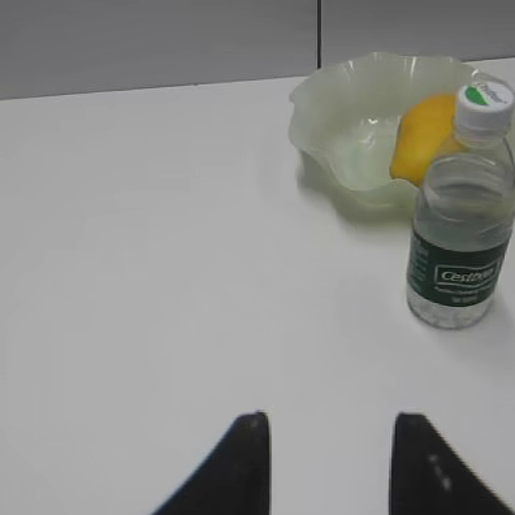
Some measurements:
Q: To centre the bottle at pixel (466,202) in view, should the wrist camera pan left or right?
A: Right
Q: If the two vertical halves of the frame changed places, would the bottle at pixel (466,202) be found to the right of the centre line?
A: No
